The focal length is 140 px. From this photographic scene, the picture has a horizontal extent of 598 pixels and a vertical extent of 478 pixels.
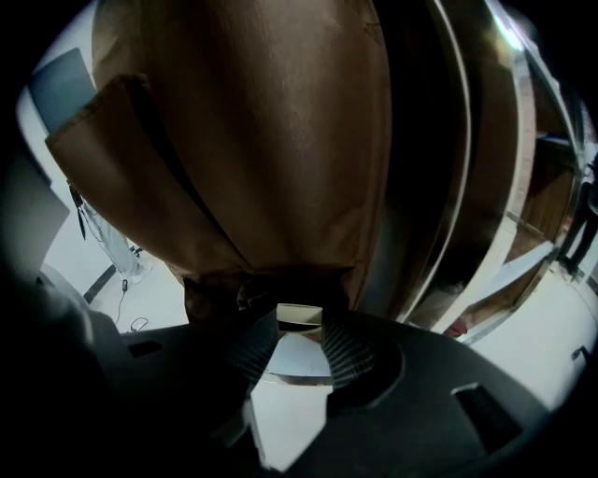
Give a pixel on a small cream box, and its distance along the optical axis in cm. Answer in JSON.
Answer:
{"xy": [299, 316], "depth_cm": 9.9}

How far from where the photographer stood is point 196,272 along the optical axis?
116 millimetres

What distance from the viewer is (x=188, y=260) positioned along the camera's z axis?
109mm

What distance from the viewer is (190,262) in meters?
0.111
